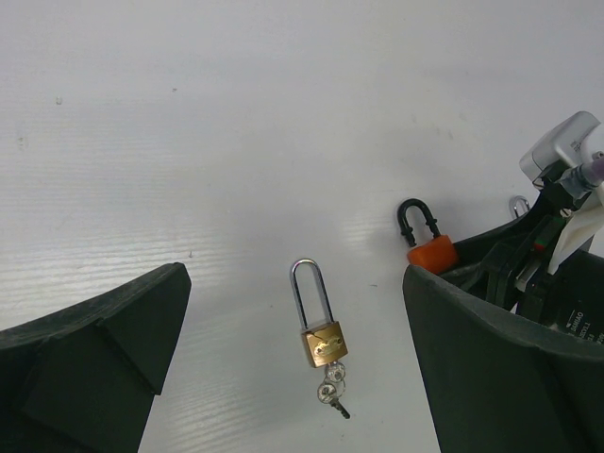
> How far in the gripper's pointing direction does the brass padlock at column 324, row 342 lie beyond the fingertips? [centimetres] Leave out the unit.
2.8
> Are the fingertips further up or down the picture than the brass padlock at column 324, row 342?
up
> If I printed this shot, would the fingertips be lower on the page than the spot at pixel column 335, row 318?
no
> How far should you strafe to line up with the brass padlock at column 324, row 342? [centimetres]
right: 1.8
